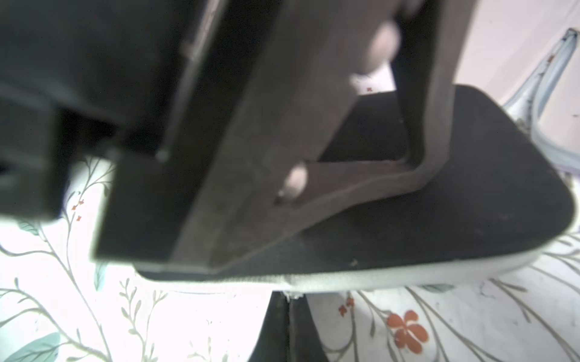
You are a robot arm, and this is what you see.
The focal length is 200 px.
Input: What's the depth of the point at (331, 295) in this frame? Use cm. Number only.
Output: 9.7
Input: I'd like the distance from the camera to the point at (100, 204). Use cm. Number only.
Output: 13.8
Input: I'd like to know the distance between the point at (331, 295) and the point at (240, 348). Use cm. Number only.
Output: 4.8
